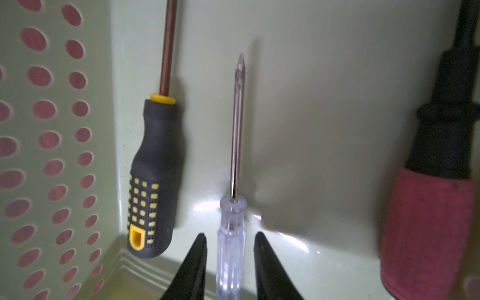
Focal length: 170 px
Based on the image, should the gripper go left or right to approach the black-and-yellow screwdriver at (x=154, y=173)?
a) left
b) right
a) left
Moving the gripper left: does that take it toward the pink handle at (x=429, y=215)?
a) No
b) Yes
a) No
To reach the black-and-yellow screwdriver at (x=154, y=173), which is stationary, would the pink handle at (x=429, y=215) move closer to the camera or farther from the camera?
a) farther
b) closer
a) farther
